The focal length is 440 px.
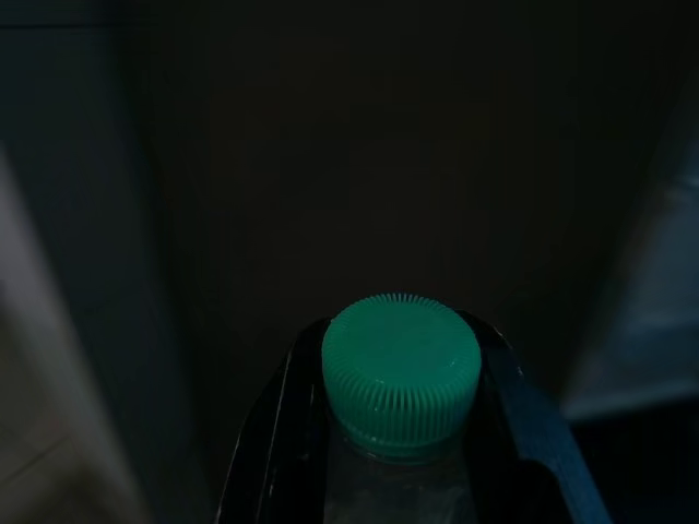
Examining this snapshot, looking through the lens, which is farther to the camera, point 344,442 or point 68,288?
point 68,288

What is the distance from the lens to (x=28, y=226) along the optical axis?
1.399ft

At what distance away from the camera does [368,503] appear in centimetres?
7.4

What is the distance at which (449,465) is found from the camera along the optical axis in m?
0.076

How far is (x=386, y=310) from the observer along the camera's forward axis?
8.1 cm

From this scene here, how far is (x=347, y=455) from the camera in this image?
0.248 feet

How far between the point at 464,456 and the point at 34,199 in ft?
1.589

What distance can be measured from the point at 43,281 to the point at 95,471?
0.478 metres

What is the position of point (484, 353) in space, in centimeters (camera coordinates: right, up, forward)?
(2.4, -1.7, 7.9)

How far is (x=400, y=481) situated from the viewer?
75mm

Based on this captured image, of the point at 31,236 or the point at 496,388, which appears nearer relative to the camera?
the point at 496,388

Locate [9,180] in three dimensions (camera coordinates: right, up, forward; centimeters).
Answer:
(-31.4, 7.3, 39.8)

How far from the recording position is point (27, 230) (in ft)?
1.403

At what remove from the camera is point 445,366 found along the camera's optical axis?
0.071 meters

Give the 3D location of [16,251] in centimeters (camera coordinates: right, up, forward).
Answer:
(-34.9, 0.9, 45.3)

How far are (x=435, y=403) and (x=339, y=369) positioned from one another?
1.6 cm

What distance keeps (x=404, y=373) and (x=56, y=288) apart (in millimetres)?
522

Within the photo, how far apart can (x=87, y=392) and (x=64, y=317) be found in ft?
0.414

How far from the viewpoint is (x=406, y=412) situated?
6.6 cm
